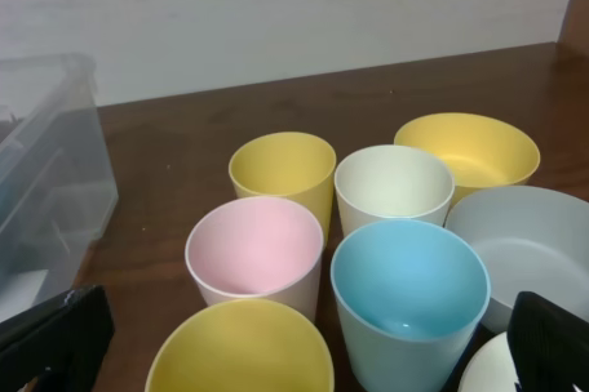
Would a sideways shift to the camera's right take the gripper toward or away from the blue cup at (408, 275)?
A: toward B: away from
A
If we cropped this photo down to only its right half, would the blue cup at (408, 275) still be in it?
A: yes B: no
A
